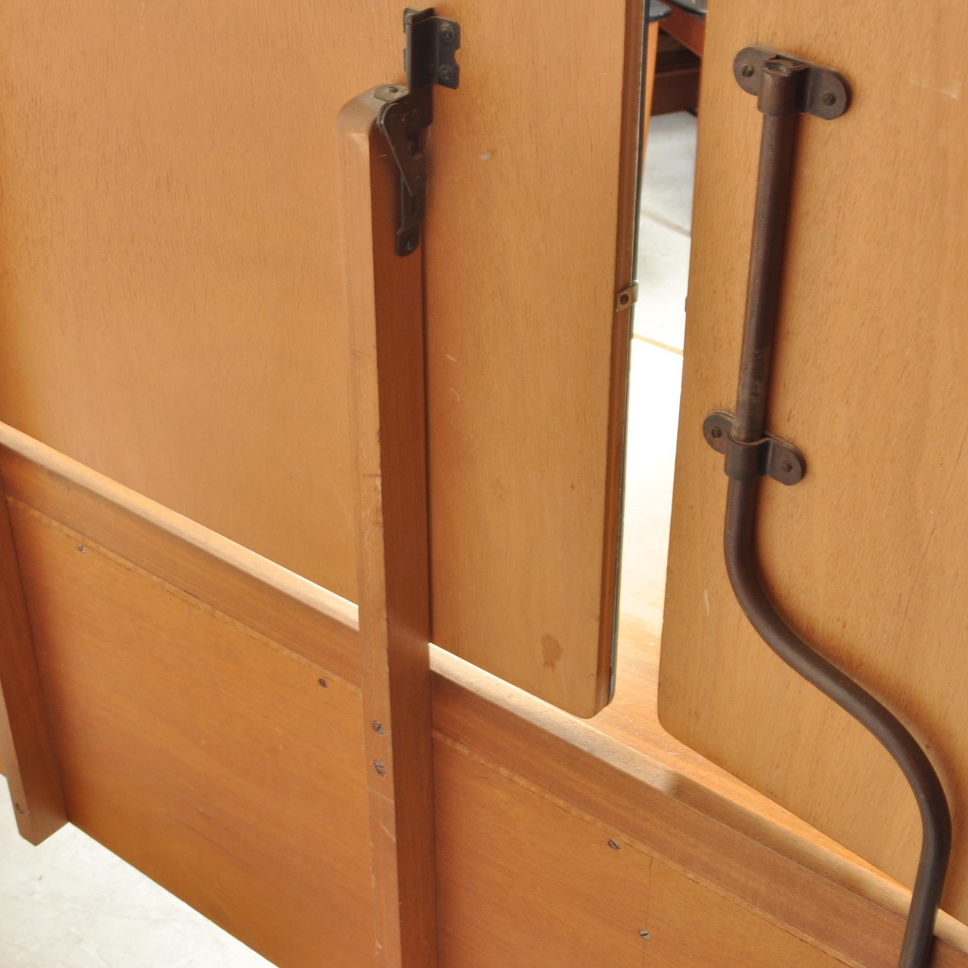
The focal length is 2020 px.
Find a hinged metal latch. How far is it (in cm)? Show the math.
Location: (416, 111)
Edge pixels: (399, 253), (431, 8)
Size in the image = √((431 − 399)² + (253 − 8)²) = 247 px
True size ≈ 13.4 cm
Depth = focal length × true size ÷ size in the image = 2020 × 13.4 ÷ 247 = 109.6 cm
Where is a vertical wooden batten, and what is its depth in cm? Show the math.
Location: (392, 540)
Edge pixels: (367, 94), (410, 963)
Size in the image = √((410 − 367)² + (963 − 94)²) = 870 px
True size ≈ 52.4 cm
Depth = focal length × true size ÷ size in the image = 2020 × 52.4 ÷ 870 = 121.7 cm
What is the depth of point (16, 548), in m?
1.619
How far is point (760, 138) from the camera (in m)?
1.001
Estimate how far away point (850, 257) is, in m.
0.993
